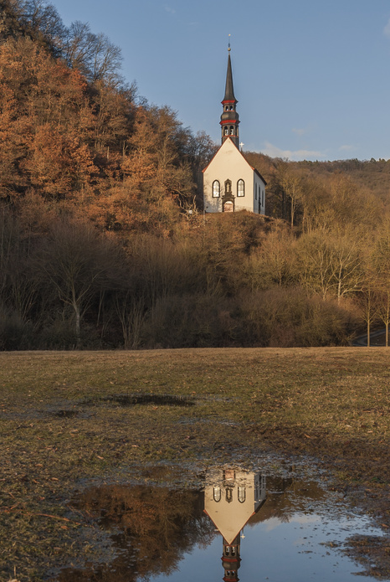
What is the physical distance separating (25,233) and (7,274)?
6.54 meters

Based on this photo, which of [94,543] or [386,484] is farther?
[386,484]

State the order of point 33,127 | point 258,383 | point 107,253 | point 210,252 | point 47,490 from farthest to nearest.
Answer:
point 33,127, point 210,252, point 107,253, point 258,383, point 47,490

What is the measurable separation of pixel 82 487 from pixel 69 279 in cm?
3706

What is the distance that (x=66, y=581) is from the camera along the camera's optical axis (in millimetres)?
4554

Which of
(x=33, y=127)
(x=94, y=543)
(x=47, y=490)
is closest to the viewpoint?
(x=94, y=543)

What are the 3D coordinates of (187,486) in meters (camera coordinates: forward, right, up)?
(7.02, -0.08, -2.05)

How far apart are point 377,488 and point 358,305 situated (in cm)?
4923

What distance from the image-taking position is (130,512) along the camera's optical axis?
6.12 metres

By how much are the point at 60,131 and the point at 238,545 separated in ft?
221

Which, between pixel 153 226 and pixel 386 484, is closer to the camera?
pixel 386 484

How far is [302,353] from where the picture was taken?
29.2m

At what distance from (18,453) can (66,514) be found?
2367 millimetres

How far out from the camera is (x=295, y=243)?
57.4 meters

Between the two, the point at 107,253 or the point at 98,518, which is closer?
the point at 98,518

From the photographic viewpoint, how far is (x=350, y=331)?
5099 cm

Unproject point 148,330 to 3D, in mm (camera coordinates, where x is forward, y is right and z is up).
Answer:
(40404, -2822, -2381)

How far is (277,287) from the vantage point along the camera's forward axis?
50.0 m

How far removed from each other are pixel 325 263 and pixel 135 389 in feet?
134

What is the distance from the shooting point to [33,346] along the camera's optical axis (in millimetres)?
36275

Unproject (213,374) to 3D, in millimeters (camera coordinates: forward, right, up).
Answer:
(18652, 518, -2327)

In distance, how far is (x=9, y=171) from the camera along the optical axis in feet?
200

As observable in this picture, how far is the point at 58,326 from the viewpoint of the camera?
39.4 meters
